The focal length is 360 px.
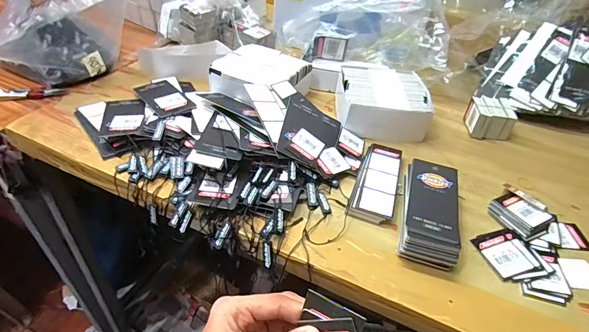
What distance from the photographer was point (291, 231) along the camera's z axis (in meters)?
0.366

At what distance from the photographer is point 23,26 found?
1.411 feet

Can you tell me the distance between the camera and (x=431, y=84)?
59.9 centimetres

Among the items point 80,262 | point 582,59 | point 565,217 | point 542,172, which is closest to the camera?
point 565,217

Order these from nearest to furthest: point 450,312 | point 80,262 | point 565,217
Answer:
point 450,312 < point 565,217 < point 80,262

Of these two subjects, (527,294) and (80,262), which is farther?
(80,262)

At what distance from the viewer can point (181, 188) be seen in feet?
1.281

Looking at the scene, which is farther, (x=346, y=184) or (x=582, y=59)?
(x=582, y=59)

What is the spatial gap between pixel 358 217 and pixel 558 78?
1.321 feet

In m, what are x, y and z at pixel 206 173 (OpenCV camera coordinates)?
(-0.096, 0.008, 0.397)

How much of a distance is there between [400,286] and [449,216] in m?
0.085

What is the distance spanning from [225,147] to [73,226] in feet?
1.220

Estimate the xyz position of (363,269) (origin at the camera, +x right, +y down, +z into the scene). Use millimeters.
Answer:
(65, 97, 344)

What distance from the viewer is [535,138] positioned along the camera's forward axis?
0.528m

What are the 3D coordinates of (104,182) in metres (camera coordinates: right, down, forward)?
(-0.218, 0.019, 0.418)

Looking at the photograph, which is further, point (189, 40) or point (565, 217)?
point (189, 40)

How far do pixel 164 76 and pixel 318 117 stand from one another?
25.5 cm

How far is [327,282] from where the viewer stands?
1.118 feet

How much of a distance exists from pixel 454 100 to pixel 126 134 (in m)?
0.493

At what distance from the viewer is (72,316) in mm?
1130

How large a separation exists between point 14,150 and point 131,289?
505 mm

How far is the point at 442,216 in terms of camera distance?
35.6 centimetres

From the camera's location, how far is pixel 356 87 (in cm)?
50.4
